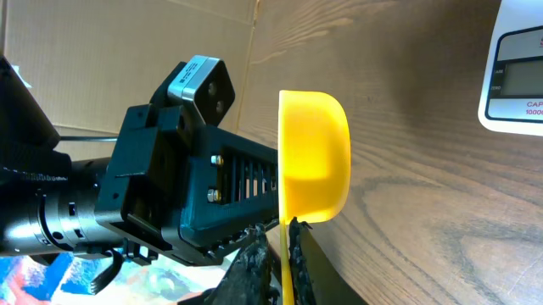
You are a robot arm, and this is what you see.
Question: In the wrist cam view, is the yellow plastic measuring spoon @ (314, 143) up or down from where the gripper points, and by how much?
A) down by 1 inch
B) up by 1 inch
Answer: B

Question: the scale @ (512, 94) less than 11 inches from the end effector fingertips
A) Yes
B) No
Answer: A

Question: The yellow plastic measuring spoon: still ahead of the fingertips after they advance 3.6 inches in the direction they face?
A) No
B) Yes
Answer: A

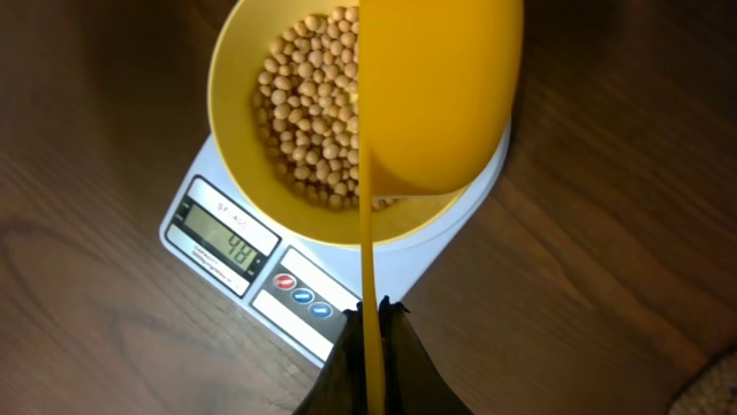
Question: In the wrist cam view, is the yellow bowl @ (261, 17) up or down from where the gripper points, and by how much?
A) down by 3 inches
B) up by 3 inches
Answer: B

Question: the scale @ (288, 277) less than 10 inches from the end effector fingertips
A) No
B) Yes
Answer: B

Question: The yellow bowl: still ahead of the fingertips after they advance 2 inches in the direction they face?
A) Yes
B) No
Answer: A

